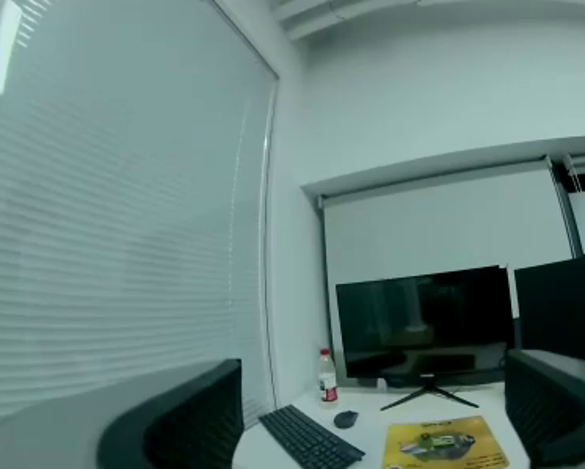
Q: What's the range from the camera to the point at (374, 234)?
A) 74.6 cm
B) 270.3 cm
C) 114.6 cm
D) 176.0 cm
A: C
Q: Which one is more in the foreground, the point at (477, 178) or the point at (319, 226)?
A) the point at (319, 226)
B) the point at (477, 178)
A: B
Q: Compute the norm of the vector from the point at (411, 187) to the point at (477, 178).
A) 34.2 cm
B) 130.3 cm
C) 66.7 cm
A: A
